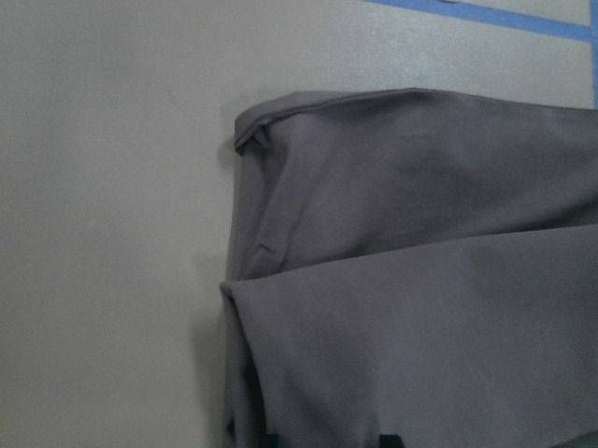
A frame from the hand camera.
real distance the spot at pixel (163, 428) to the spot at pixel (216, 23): 191 millimetres
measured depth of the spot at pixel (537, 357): 202 millimetres
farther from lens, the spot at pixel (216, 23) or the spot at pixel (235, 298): The spot at pixel (216, 23)
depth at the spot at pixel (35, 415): 179 millimetres
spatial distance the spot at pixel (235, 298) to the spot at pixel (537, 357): 143 millimetres
